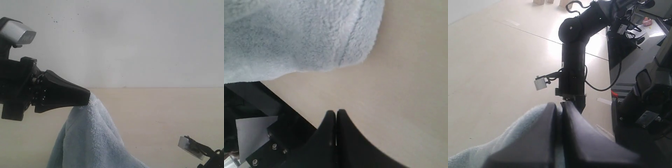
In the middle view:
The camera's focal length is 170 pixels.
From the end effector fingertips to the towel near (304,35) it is 6.8 cm.
